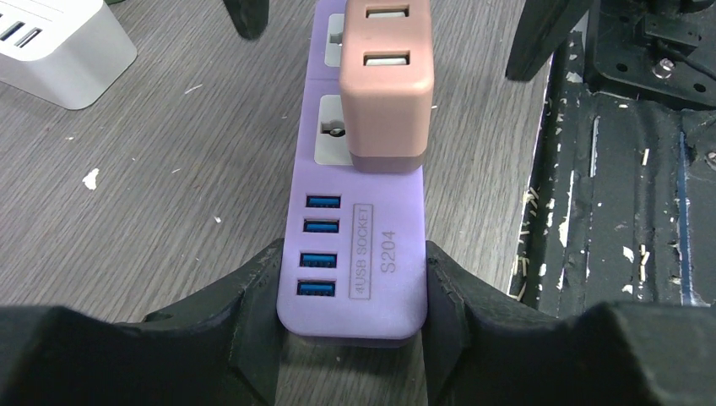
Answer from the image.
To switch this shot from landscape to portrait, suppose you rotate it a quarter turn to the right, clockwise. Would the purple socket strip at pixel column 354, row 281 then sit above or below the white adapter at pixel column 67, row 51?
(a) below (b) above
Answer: (a) below
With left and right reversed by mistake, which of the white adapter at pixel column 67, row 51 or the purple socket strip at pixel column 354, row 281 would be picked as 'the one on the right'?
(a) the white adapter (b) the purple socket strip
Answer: (a) the white adapter
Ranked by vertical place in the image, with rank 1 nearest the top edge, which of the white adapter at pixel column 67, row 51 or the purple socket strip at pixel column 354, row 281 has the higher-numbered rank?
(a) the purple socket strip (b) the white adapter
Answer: (a) the purple socket strip
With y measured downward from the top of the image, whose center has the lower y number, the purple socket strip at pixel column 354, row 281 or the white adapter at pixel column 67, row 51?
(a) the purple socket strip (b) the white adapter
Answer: (b) the white adapter
